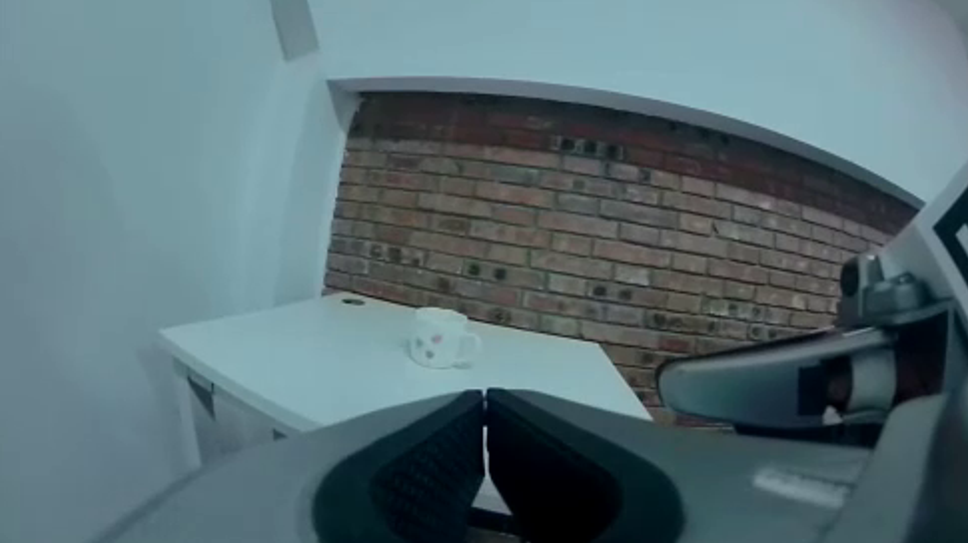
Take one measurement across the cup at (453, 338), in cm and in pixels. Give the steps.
Real span: about 12.9 cm
Edges: (406, 338), (480, 338)
Span in pixels = 480 - 406 = 74 px
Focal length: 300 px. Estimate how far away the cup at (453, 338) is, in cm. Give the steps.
Distance from the camera = focal length * real span / span in pixels = 300 * 12.9 / 74 = 52.3 cm
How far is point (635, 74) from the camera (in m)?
0.66
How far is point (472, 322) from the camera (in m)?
0.84
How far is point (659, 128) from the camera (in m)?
0.78
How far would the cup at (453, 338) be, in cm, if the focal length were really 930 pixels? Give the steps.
Distance from the camera = focal length * real span / span in pixels = 930 * 12.9 / 74 = 162.1 cm
